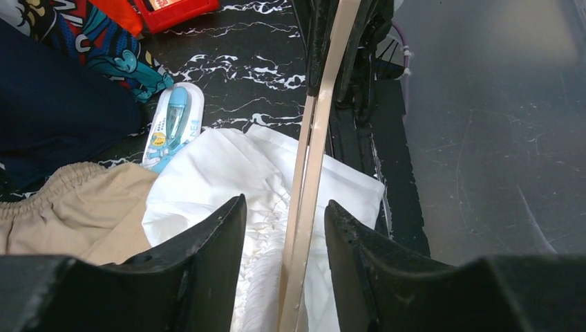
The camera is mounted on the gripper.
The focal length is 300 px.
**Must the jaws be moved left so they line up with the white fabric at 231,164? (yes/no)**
yes

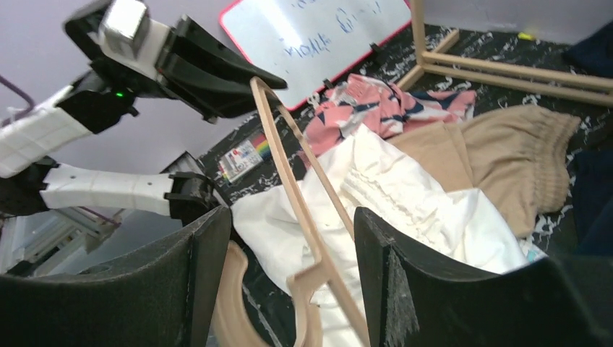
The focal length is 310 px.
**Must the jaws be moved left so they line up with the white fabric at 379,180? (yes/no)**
no

